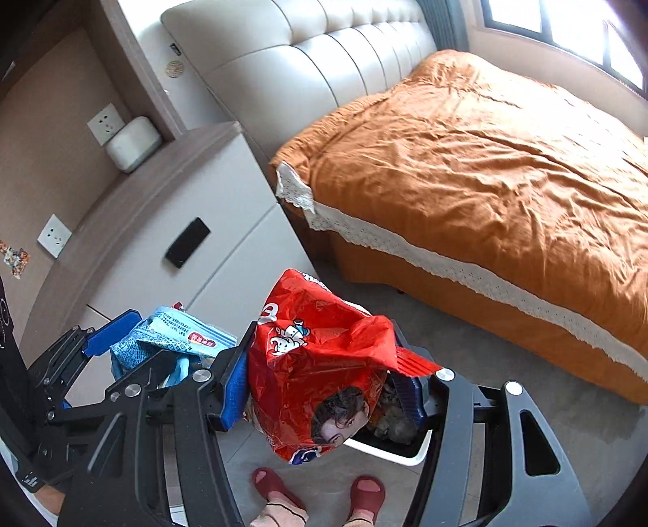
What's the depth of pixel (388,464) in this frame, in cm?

58.9

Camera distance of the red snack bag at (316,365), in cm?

8.0

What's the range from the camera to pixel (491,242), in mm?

404

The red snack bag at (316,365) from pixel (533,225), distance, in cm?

52.8

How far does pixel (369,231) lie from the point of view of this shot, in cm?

58.4

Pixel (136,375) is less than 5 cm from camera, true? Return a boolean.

false

